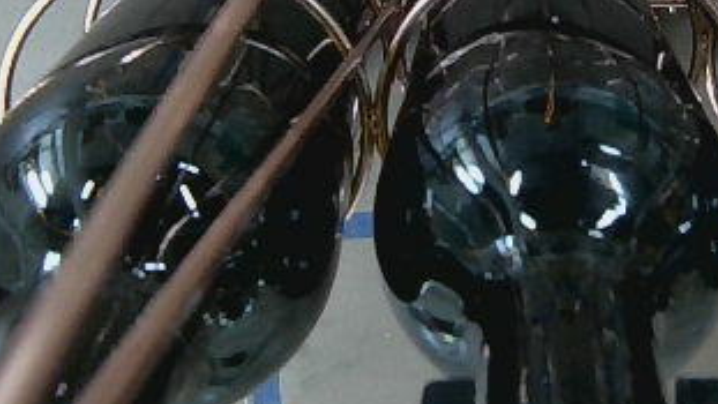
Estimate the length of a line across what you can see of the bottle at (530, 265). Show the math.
Real span ≈ 6.2 cm
Edge pixels: (376, 229), (711, 309)
Span in pixels = √((711 − 376)² + (309 − 229)²) = 344 px
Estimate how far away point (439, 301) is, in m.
0.184
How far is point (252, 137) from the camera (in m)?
0.193
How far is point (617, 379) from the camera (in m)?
0.138
